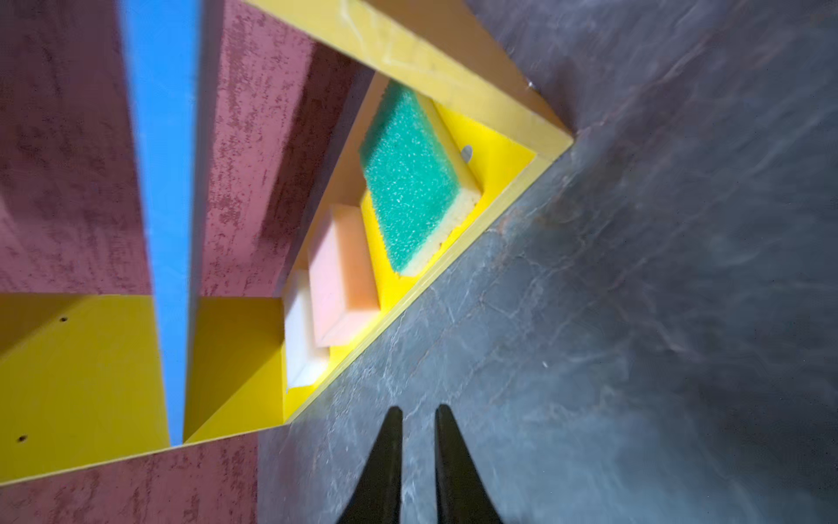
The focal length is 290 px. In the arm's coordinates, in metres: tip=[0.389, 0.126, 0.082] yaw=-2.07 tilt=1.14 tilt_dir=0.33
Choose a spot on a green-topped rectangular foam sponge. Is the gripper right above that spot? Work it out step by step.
Green-topped rectangular foam sponge: at (420, 180)
Where the gripper would land: (539, 392)
Offset right in the image ≈ -0.040 m
Offset up in the image ≈ 0.100 m
Image right, in the arm's axes = (cos(yaw), sin(yaw)) = (cos(-2.07), sin(-2.07)) = (-0.479, -0.878)
Image up, in the arm's axes = (-sin(yaw), cos(yaw)) = (0.878, -0.479)
Move = offset right × image right + offset up × image up = -0.040 × (-0.479, -0.878) + 0.100 × (0.878, -0.479) = (0.107, -0.013) m
New position = tip + move = (0.389, 0.126) + (0.107, -0.013) = (0.496, 0.113) m
Distance to move = √(0.107² + (-0.013)²) = 0.108 m
Lined up (within 0.02 m)? 0.108 ≥ 0.02, so no
